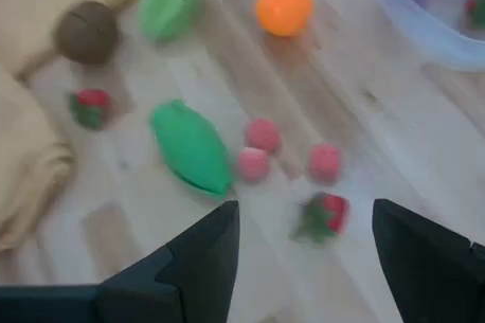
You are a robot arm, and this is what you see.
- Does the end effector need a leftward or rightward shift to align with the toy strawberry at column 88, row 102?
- left
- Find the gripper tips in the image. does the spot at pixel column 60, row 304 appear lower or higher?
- lower
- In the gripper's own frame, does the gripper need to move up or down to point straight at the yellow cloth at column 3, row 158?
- down
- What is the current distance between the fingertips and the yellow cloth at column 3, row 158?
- 327 millimeters
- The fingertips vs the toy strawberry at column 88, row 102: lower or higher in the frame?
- lower
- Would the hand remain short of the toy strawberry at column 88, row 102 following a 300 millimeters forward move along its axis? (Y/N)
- N
